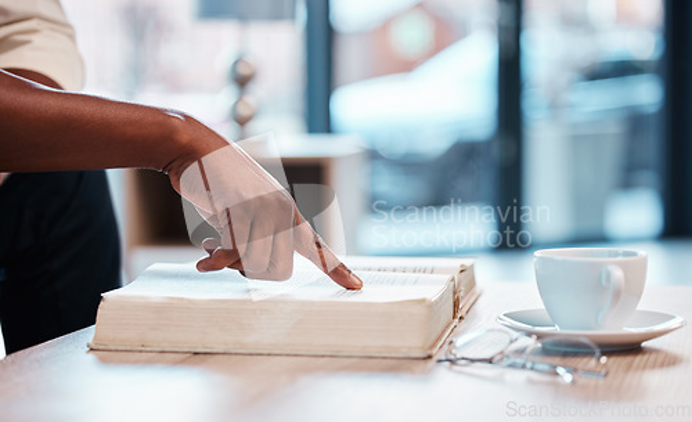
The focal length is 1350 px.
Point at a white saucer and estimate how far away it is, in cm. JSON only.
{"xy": [601, 338], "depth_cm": 103.7}
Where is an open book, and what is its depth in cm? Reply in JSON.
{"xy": [291, 309], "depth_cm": 105.8}
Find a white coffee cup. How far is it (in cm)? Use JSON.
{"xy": [590, 285], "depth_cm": 106.0}
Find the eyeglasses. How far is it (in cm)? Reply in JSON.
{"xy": [529, 353], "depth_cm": 105.6}
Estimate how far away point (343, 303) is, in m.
1.05
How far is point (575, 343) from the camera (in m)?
1.05
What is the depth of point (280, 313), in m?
1.06
